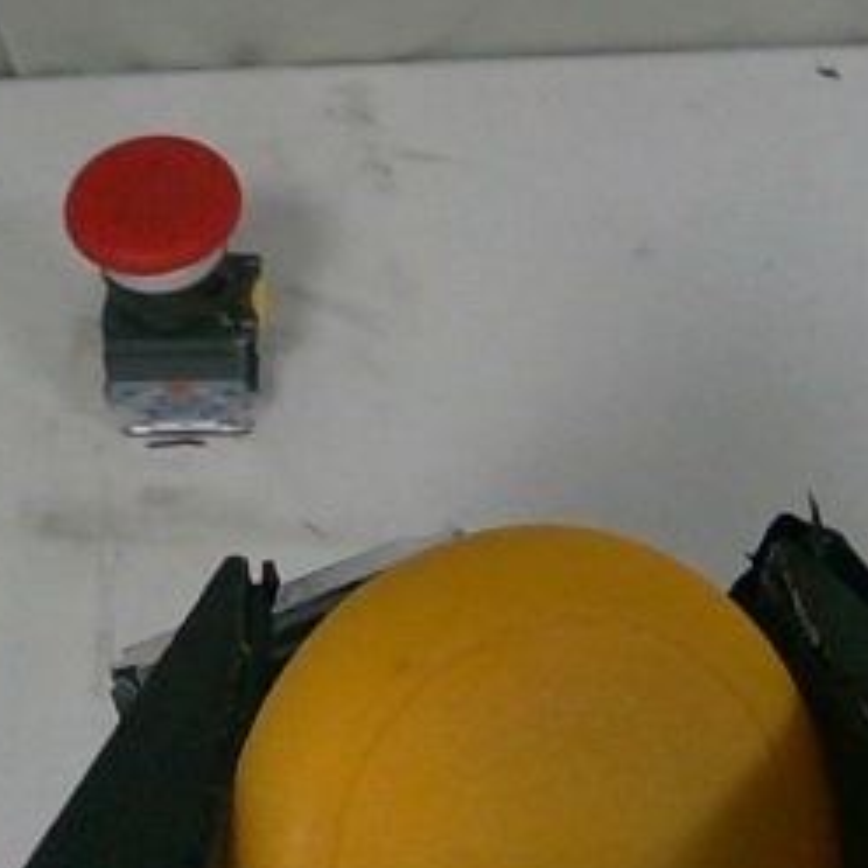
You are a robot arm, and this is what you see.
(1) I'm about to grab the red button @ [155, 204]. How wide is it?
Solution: 1.5 in.
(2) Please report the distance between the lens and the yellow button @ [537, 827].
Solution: 2.9 in.
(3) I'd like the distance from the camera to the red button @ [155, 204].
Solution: 11.8 in.
